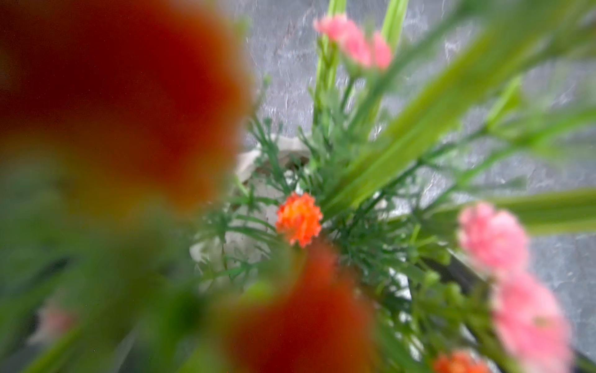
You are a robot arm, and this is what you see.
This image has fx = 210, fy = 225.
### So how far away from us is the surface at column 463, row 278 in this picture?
2.8 in

